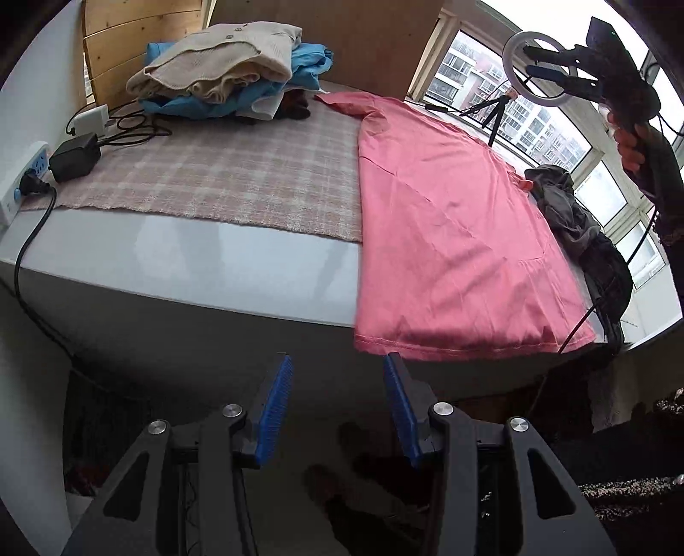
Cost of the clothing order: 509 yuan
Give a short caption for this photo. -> A pink garment laid out by the windows in front of a robot gripper.
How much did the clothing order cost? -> The clothing order cost 509 yuan.
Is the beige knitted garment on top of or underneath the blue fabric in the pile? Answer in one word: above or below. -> Above
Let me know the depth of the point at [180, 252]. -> It's 17.5 cm away.
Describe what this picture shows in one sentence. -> Two gripper jaws with blue pads point toward a white surface by some windows, where a pink garment is spread out beside a checked cloth and a pile of folded clothes.
